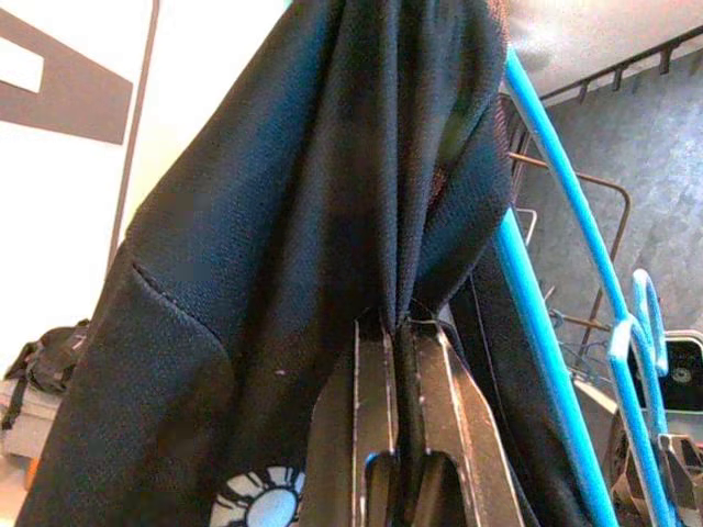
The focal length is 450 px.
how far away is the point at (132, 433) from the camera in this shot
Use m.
0.087 m
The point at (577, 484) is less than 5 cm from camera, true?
no
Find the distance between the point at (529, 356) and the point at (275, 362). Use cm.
5.6 cm
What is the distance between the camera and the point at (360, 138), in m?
0.085 m
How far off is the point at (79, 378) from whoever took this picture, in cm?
8.8 cm
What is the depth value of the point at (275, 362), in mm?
95 mm
